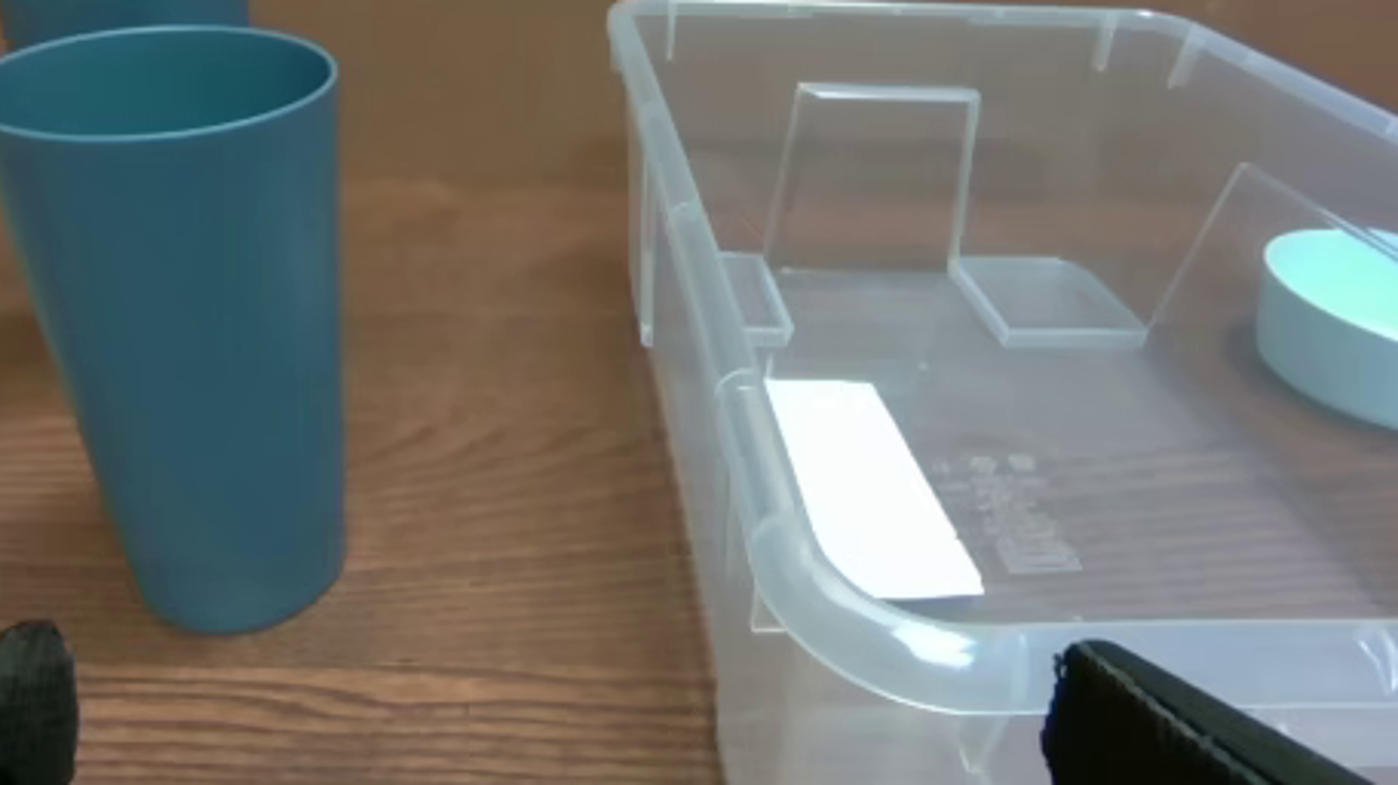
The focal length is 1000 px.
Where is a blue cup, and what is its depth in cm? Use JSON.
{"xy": [188, 372], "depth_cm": 24.7}
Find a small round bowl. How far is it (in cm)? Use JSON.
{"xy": [1375, 338], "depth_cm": 34.2}
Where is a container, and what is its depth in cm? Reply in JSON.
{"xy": [973, 197], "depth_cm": 48.5}
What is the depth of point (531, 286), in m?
0.50
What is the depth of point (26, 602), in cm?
31.4
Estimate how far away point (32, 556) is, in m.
0.33
